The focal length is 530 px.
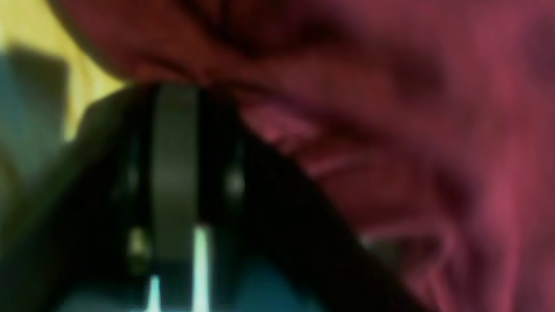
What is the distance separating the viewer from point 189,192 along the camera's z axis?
8.8cm

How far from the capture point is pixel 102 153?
3.35 inches

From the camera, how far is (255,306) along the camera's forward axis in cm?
8.6

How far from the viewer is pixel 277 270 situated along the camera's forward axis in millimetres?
75
